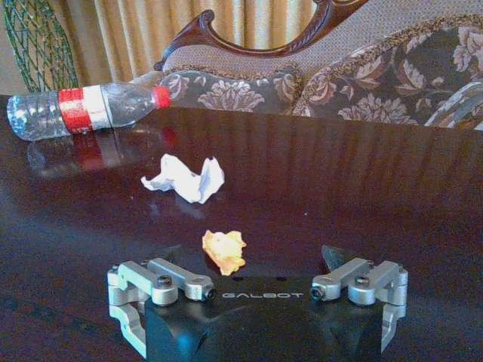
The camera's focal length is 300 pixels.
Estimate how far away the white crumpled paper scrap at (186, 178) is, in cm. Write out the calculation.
Physical size ≈ 6.7 cm
Edges: (155, 177), (224, 181)
Apparent size = √((224 − 155)² + (181 − 177)²) = 69 px
Depth = focal length × physical size ÷ apparent size = 300 × 6.7 ÷ 69 = 29.1 cm
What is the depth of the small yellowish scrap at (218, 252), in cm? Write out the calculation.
Physical size ≈ 2.8 cm
Edges: (205, 252), (242, 253)
Apparent size = √((242 − 205)² + (253 − 252)²) = 37 px
Depth = focal length × physical size ÷ apparent size = 300 × 2.8 ÷ 37 = 22.7 cm
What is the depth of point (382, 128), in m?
0.40
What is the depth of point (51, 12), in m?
1.69
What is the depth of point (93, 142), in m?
0.40
